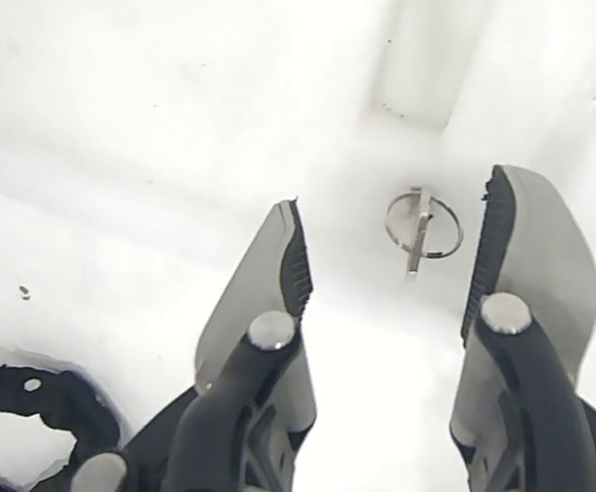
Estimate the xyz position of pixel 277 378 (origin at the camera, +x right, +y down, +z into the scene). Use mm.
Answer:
(-3, 22, 84)

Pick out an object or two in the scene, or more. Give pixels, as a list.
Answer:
- foam tray (292, 24)
- key (421, 233)

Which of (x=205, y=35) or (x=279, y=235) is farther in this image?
(x=205, y=35)

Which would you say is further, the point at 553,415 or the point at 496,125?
the point at 496,125

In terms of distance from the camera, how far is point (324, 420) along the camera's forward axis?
25.7cm

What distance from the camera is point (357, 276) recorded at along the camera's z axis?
0.650 ft

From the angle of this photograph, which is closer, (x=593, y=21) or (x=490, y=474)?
(x=490, y=474)

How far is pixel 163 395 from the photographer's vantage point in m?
0.282

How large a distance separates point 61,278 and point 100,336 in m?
0.036

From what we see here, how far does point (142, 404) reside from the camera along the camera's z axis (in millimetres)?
293

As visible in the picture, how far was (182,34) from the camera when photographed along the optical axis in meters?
0.161

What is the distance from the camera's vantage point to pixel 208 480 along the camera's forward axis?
0.228 feet

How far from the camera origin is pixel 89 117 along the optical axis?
0.191 meters

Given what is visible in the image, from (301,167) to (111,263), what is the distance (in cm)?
10.9

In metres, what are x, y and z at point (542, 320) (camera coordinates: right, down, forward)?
(0.045, 0.015, 0.085)

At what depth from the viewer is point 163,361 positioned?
265 millimetres

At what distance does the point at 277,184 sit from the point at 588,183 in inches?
4.33

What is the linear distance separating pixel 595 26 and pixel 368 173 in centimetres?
8.6
